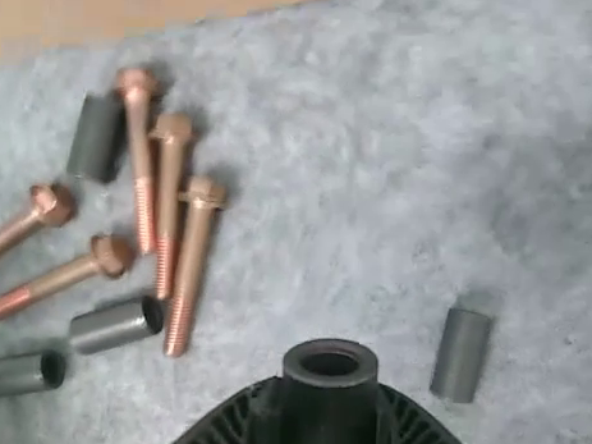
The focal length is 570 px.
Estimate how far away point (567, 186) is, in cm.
22.5
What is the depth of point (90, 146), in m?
0.24
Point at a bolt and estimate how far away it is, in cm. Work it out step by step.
Position in the image: (111, 255)
Endpoints: (8, 292), (131, 248)
Span in pixels = √((131 − 8)² + (292 − 248)²) = 131 px
Physical span ≈ 6.0 cm
Distance from the camera = focal length × physical span / span in pixels = 570 × 6.0 / 131 = 26.1 cm
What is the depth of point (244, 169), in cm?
24.5
